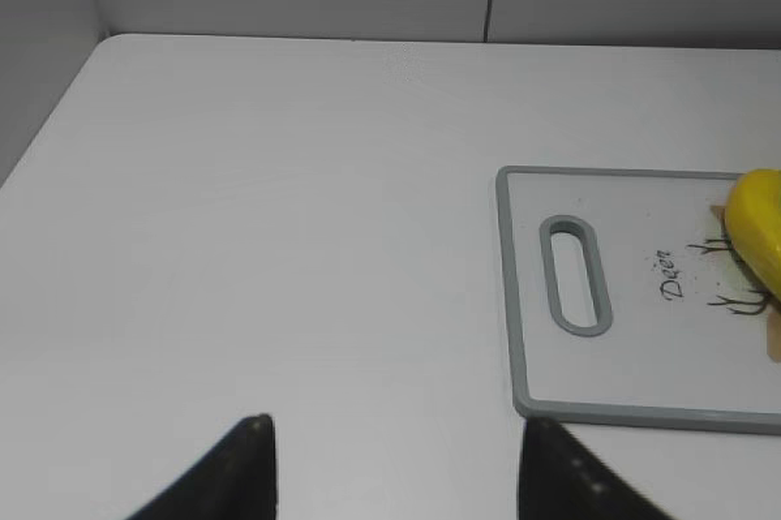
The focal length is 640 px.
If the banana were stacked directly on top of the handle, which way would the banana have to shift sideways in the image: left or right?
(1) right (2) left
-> 2
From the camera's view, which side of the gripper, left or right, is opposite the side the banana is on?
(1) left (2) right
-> 1
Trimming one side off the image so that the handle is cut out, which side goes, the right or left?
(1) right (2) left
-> 1
